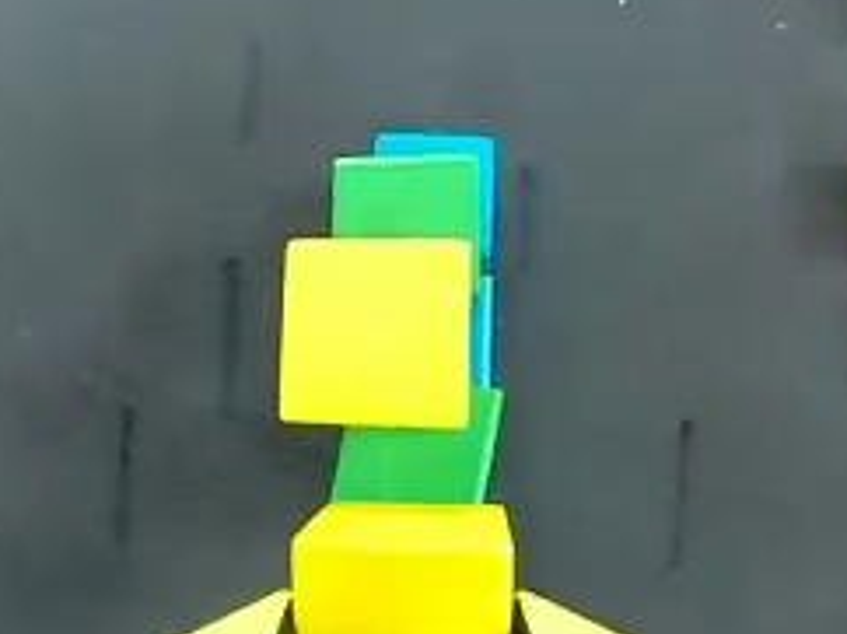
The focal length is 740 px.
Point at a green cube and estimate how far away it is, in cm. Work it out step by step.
Position in the image: (425, 467)
Endpoints: (341, 446), (495, 446)
Span in pixels = 495 - 341 = 154 px
Physical span ≈ 3.0 cm
Distance = focal length * physical span / span in pixels = 740 * 3.0 / 154 = 14.4 cm
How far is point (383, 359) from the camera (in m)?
0.12
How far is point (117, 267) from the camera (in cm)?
21.7
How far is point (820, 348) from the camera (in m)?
0.19
